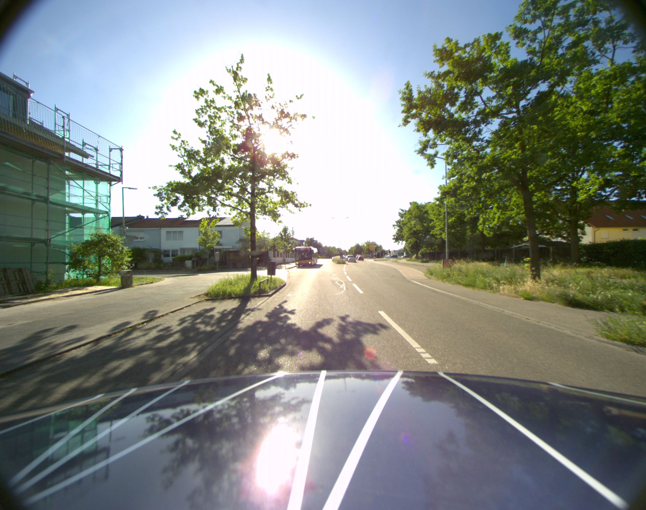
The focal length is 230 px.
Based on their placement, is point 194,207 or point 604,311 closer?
point 604,311

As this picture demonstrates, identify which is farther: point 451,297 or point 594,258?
point 594,258

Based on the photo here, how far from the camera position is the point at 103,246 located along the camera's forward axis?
11227 mm

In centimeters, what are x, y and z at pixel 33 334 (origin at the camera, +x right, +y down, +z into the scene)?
(-609, 161, 475)

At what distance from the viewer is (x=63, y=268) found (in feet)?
40.1

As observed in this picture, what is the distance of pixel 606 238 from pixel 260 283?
54.0 metres

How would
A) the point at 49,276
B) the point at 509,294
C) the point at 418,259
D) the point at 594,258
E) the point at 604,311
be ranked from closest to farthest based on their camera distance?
the point at 604,311
the point at 509,294
the point at 49,276
the point at 594,258
the point at 418,259

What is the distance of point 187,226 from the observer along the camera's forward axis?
36.1 meters

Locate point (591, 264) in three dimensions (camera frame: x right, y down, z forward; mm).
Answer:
(19881, 478, 16887)

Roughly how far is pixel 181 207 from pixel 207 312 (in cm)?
577

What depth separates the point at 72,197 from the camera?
1175 centimetres

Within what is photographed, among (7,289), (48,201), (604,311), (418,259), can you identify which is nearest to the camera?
(604,311)

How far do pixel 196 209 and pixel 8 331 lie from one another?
646 cm

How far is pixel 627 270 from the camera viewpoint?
47.8ft

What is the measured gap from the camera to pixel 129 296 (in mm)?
8980

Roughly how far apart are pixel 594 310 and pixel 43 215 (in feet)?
72.7

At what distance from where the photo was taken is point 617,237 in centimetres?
3565

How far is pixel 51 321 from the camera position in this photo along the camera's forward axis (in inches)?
223

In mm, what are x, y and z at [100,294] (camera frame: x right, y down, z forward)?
(-9118, 1506, 9221)

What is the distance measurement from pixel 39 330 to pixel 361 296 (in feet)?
29.3

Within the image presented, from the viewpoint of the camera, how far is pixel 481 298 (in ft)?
29.2

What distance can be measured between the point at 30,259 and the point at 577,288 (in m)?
22.3

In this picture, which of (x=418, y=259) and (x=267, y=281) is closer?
(x=267, y=281)
